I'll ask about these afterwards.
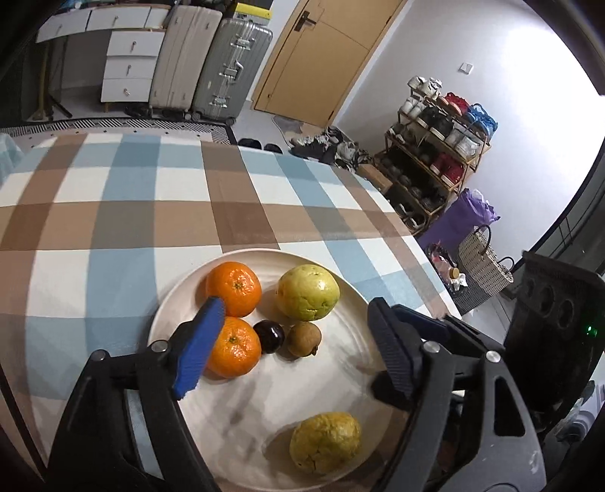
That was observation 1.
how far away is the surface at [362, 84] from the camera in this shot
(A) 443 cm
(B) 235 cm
(B) 235 cm
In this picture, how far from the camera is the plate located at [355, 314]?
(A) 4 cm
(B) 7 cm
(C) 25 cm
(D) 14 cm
(C) 25 cm
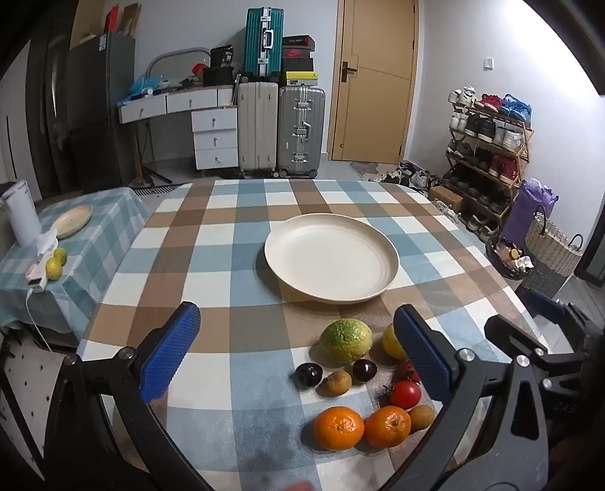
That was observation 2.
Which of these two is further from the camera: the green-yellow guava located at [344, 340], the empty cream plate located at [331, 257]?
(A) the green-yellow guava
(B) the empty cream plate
(B) the empty cream plate
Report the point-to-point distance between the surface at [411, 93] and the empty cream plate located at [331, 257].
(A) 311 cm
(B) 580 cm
(A) 311 cm
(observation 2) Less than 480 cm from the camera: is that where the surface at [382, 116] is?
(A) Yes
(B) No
(A) Yes
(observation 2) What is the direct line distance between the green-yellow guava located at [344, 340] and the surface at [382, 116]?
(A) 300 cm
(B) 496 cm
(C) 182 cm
(A) 300 cm
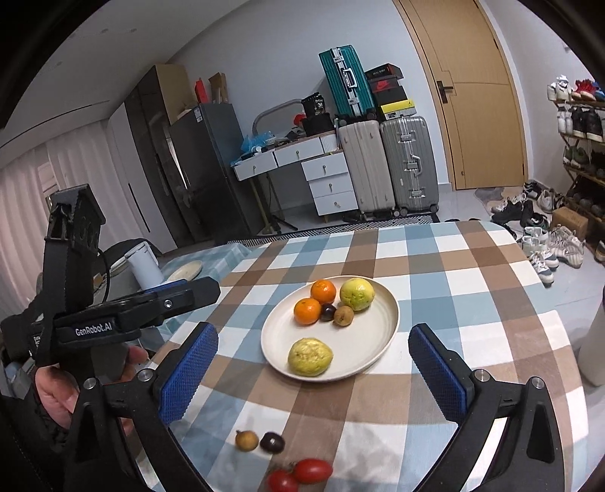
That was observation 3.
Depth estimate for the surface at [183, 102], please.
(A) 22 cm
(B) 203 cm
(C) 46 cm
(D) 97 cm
(B) 203 cm
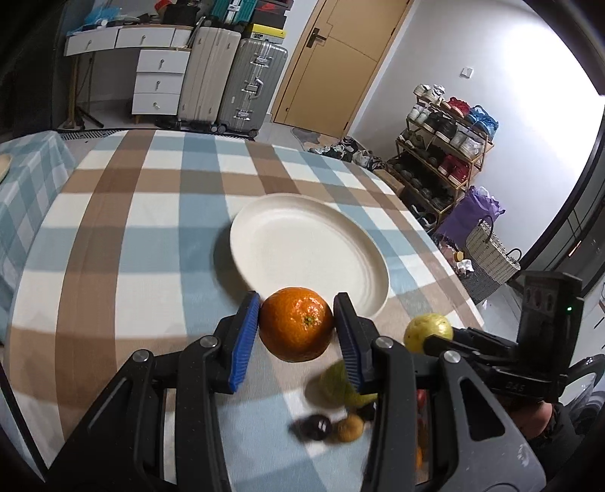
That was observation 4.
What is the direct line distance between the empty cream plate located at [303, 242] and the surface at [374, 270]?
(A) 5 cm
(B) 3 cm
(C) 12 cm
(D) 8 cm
(C) 12 cm
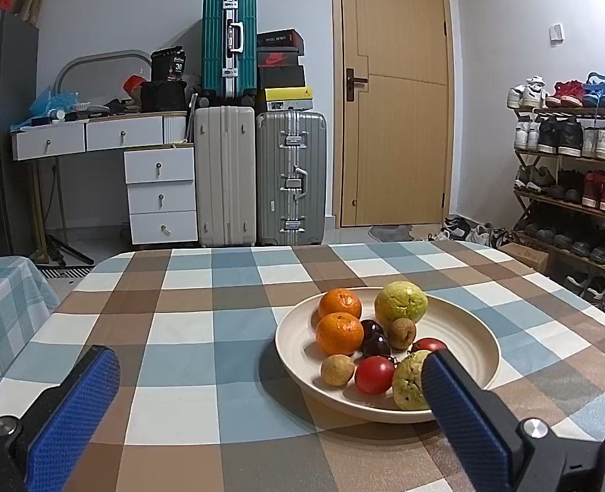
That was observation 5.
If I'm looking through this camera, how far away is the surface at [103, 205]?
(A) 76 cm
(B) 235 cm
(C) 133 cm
(B) 235 cm
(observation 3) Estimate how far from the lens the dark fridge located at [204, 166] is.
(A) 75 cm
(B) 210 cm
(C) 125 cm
(B) 210 cm
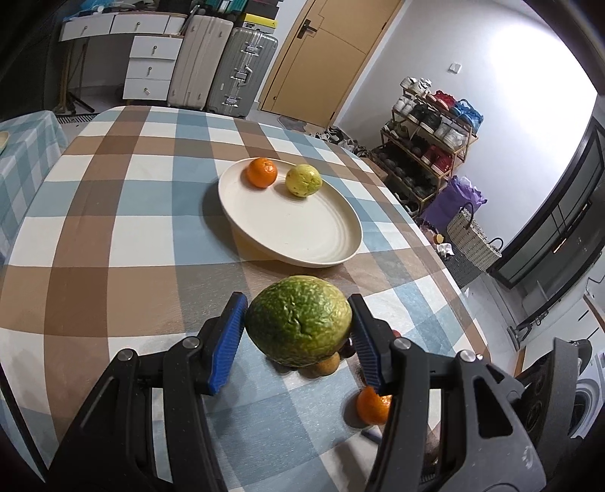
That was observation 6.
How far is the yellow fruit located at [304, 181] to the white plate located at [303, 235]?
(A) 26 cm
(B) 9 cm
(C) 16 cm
(B) 9 cm
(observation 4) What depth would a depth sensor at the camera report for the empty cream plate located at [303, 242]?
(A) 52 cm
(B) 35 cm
(B) 35 cm
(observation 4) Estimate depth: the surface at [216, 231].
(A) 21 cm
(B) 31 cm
(B) 31 cm
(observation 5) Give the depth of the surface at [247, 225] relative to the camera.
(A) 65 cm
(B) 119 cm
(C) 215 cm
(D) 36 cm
(C) 215 cm
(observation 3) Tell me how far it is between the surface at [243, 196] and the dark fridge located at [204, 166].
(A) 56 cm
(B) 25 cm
(A) 56 cm
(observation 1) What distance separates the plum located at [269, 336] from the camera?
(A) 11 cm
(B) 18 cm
(B) 18 cm
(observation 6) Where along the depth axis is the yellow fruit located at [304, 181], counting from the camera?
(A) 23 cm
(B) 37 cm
(B) 37 cm
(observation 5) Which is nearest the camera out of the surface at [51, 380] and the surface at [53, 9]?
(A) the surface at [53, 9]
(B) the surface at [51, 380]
(B) the surface at [51, 380]
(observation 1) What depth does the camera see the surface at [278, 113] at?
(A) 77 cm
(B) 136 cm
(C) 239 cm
(C) 239 cm
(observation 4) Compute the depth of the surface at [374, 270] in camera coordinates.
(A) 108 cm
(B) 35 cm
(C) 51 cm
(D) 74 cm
(B) 35 cm
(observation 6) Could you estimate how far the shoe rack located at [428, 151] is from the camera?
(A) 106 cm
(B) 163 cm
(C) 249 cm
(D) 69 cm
(B) 163 cm
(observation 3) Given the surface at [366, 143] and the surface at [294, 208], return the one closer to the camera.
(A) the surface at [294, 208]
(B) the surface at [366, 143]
(B) the surface at [366, 143]
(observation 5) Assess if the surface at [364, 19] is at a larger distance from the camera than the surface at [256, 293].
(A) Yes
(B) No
(A) Yes
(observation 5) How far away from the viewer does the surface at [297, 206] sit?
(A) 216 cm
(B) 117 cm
(A) 216 cm
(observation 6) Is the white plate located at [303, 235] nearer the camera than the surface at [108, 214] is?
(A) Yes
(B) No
(B) No
